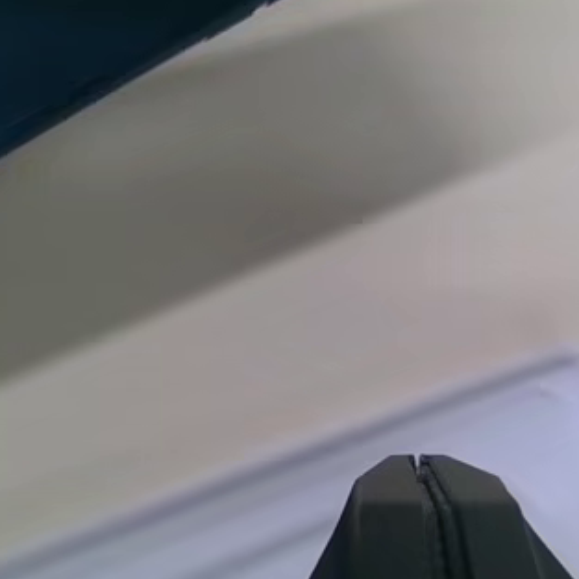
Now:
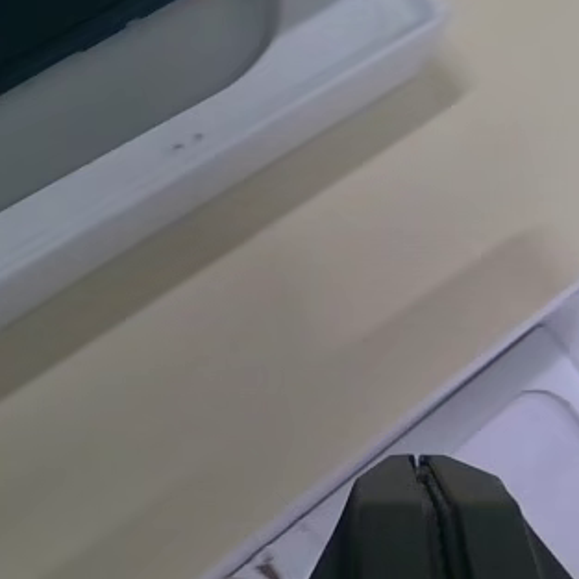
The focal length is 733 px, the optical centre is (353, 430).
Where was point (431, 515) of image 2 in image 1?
on the gripper
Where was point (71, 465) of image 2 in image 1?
out of view
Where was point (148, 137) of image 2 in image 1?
out of view
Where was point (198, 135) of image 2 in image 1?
out of view
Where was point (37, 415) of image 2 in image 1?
out of view
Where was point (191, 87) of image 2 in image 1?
out of view
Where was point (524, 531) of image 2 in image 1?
on the gripper
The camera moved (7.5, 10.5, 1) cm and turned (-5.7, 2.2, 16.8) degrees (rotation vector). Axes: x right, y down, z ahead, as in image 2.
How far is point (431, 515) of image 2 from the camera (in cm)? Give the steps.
In image 1: it moves with the camera, so can't triangulate
Estimated depth ≈ 7.9 cm
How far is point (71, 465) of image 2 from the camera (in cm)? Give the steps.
In image 1: out of view, so can't triangulate
Estimated depth ≈ 14.3 cm
